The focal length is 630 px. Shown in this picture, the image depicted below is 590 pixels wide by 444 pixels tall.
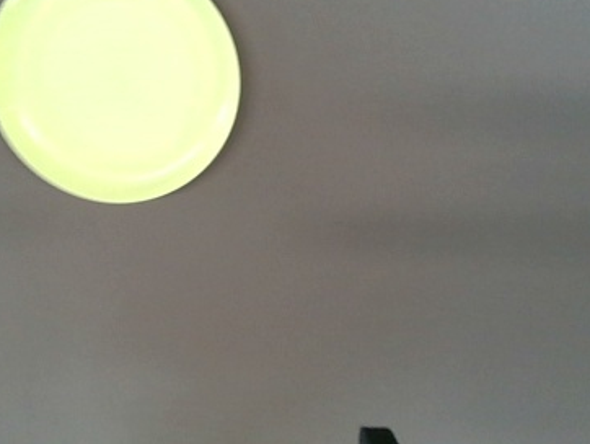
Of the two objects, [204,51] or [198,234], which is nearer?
[204,51]

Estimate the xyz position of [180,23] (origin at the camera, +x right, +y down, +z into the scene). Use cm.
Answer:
(-8.3, -14.3, 44.7)

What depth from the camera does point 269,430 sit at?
60.2 cm

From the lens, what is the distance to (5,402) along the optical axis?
0.567 meters

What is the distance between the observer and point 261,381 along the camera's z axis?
1.899 ft

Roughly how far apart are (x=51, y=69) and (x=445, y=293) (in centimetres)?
37.0

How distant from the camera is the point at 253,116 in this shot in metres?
0.482

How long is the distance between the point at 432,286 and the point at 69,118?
329 mm

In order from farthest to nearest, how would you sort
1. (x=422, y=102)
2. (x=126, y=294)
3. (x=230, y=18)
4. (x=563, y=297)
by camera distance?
(x=563, y=297) → (x=126, y=294) → (x=422, y=102) → (x=230, y=18)

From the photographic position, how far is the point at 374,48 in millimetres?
469

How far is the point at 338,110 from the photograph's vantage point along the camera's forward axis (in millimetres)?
485

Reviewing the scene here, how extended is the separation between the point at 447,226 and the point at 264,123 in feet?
0.567

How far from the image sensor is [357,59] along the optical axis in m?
0.472

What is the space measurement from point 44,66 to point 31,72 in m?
0.011

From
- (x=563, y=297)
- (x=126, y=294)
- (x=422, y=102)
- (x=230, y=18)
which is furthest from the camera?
(x=563, y=297)

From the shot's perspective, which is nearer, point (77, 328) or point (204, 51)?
point (204, 51)

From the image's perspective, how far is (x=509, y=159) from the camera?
0.514 meters

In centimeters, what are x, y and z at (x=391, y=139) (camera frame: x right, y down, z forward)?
(7.4, -6.4, 49.9)

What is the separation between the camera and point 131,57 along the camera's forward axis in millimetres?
454

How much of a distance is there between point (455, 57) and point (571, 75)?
8.9 centimetres

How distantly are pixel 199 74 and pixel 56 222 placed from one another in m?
0.172

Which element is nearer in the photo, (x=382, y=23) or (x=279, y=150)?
(x=382, y=23)

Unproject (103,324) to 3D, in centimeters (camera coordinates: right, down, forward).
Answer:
(-16.9, 9.0, 54.2)
